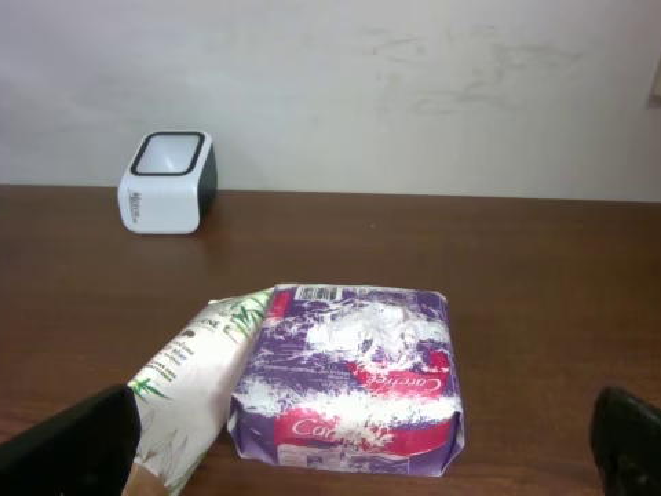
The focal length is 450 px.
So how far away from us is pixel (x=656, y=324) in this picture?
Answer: 37.1 centimeters
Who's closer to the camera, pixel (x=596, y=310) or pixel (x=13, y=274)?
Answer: pixel (x=596, y=310)
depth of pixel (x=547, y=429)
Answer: 28.5 centimeters
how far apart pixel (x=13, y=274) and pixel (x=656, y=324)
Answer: 61.1 centimeters
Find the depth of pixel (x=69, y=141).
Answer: 64.2 centimeters
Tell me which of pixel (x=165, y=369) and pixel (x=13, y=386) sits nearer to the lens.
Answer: pixel (x=165, y=369)
